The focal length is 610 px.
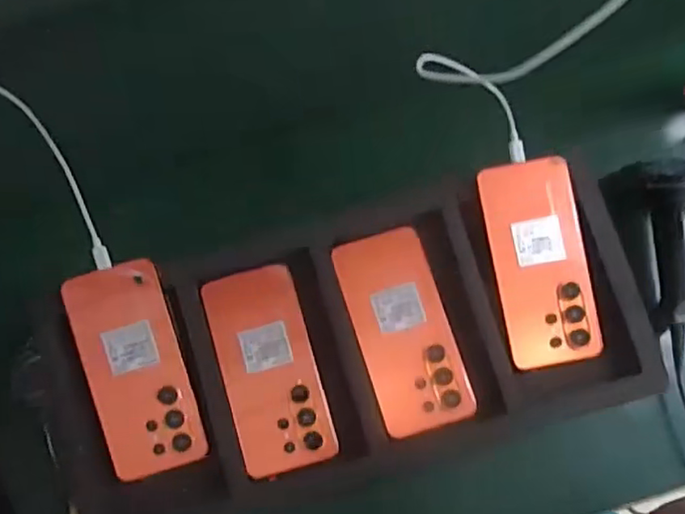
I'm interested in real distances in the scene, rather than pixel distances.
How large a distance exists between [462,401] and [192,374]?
8.77 inches

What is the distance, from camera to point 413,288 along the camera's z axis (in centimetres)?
52.0

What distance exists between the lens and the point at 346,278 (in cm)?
51.9

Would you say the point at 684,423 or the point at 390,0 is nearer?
the point at 684,423

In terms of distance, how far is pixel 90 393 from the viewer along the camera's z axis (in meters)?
0.479

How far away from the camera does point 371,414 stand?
48.6 cm

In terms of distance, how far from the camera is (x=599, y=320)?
515 mm

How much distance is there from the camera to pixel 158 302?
495 mm

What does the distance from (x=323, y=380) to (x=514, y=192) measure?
0.736 feet

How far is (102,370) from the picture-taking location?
0.482m

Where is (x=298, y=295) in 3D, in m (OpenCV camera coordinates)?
(-0.038, 0.035, 0.518)

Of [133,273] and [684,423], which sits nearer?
[133,273]

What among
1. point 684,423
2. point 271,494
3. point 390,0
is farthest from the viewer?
point 390,0

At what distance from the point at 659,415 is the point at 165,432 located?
469mm

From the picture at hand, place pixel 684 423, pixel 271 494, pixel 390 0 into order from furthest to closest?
pixel 390 0 > pixel 684 423 > pixel 271 494

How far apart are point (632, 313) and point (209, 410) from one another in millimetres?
359

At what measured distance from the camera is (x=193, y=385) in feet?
1.597

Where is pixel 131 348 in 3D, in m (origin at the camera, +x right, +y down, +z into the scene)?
(-0.172, 0.076, 0.488)

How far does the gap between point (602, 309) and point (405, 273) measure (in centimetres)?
16.9

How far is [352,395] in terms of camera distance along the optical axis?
493 millimetres

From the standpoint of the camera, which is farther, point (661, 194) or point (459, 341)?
point (661, 194)

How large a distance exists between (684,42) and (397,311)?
1.437 feet

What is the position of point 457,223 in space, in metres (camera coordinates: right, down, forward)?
(0.096, -0.025, 0.528)
